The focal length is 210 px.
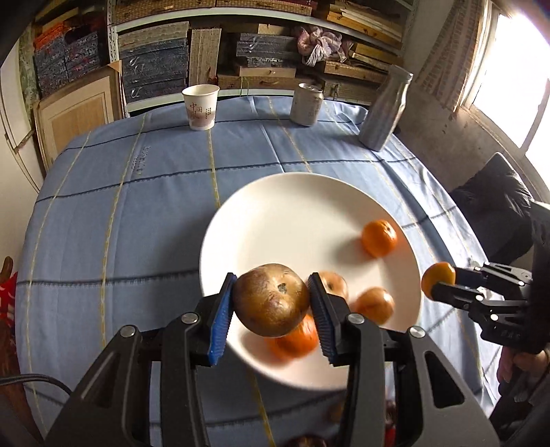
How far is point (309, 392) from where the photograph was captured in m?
0.16

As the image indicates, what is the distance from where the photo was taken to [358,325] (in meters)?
0.07

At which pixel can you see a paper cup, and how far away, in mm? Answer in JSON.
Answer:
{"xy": [201, 107], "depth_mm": 332}

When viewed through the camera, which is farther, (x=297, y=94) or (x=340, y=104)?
(x=340, y=104)

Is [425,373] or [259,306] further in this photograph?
[259,306]

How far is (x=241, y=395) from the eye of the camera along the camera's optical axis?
0.492ft

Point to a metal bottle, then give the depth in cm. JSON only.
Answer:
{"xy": [387, 108], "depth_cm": 35.1}

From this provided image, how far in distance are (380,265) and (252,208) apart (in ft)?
0.59

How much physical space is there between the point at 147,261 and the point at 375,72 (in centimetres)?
159.9

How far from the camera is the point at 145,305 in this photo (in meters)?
0.18

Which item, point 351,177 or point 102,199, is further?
point 351,177

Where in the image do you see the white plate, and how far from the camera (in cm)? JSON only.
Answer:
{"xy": [275, 213], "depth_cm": 26.2}

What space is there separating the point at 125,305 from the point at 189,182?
19.2cm

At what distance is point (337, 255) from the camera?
24.5cm

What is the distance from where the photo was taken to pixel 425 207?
1.125ft

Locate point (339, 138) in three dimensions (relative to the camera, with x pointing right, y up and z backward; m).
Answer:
(0.154, 0.201, -0.433)

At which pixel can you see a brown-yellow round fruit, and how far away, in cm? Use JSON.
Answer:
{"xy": [272, 299], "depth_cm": 9.8}

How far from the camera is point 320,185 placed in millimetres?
282

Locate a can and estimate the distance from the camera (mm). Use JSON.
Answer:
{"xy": [308, 103], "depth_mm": 388}

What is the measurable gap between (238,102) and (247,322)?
50.8 centimetres

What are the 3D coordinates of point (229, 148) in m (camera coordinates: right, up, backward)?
(-0.075, 0.138, -0.351)

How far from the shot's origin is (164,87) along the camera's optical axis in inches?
35.59
